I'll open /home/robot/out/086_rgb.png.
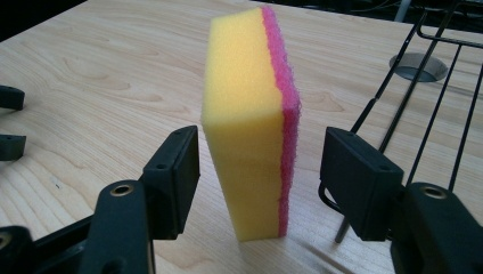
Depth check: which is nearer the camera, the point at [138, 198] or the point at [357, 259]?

The point at [138, 198].

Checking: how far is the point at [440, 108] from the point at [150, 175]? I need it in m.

0.238 m.

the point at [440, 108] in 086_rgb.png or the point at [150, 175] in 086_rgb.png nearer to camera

The point at [150, 175] in 086_rgb.png.

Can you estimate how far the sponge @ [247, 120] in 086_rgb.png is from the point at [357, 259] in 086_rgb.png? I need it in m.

0.119 m.

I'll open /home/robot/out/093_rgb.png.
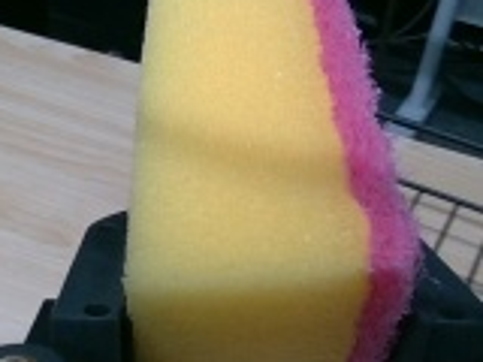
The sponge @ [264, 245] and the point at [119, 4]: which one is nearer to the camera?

The sponge @ [264, 245].

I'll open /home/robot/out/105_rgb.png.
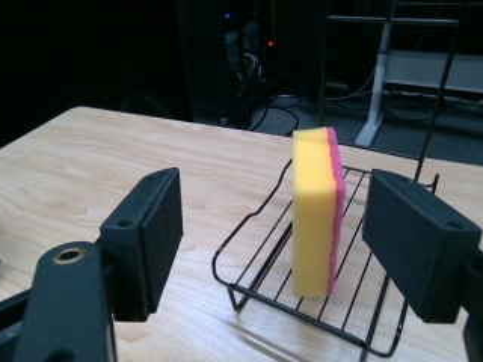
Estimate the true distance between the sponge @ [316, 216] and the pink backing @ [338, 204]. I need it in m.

0.015 m.

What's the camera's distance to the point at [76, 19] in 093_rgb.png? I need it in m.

1.593 m.

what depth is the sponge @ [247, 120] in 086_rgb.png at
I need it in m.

0.074 m.

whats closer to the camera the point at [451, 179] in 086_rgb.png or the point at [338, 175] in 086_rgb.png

The point at [338, 175] in 086_rgb.png.

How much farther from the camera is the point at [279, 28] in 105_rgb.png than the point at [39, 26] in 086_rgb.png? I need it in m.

1.503 m.

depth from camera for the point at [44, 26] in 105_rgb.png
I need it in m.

1.205 m.

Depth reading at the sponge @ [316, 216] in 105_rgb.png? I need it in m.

0.195 m.

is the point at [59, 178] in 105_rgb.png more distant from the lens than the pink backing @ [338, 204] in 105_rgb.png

Yes.

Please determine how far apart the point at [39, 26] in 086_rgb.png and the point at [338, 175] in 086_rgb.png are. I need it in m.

0.531 m.

